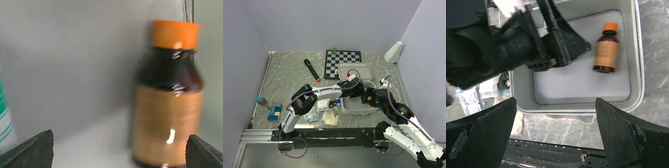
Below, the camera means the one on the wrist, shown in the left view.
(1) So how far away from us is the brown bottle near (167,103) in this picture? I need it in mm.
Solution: 179 millimetres
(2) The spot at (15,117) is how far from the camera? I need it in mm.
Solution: 166 millimetres
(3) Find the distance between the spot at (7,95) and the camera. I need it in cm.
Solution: 16.3 centimetres
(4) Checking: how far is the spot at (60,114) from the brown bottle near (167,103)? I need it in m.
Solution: 0.068 metres
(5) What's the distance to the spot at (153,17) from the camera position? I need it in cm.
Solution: 20.6 centimetres
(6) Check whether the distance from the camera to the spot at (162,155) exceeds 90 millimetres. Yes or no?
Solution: Yes
